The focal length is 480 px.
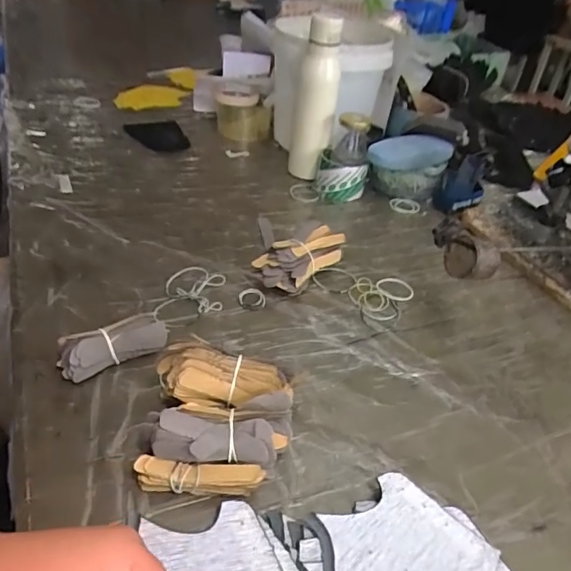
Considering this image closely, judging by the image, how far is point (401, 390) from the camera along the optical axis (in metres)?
0.49

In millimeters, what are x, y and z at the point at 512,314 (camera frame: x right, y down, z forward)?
(288, 37, 610)

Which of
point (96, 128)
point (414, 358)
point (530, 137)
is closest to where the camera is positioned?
point (414, 358)

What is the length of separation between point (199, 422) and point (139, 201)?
44.3cm

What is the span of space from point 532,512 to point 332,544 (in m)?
0.18

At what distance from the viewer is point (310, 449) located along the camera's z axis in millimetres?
426

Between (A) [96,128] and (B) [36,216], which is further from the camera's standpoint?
(A) [96,128]

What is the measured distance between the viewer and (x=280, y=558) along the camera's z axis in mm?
333

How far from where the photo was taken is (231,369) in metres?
0.42

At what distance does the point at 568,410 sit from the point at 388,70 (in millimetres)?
645

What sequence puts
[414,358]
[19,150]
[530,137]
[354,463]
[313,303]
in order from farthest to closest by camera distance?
[530,137] > [19,150] > [313,303] > [414,358] > [354,463]

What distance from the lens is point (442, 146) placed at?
2.635 ft

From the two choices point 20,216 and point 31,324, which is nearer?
point 31,324

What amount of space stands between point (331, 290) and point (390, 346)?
0.11 m

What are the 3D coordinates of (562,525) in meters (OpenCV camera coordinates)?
(0.231, 0.199, 0.388)

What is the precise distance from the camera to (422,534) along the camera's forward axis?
35.9 cm

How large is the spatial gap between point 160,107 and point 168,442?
826 mm

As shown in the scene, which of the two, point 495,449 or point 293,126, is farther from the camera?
point 293,126

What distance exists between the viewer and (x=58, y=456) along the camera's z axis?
1.275 ft

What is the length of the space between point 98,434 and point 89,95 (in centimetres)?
78.1

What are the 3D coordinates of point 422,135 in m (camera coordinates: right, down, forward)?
(0.229, -0.249, 0.821)

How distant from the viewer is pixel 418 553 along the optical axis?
0.34 metres

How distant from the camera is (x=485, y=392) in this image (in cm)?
50.0
